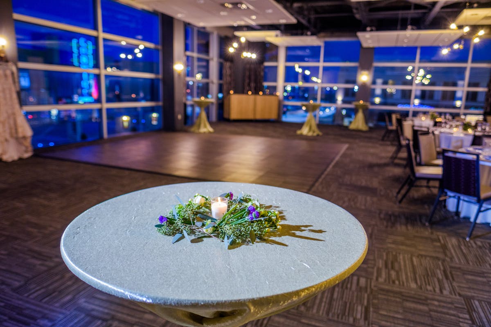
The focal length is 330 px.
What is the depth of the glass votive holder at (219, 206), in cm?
142.7
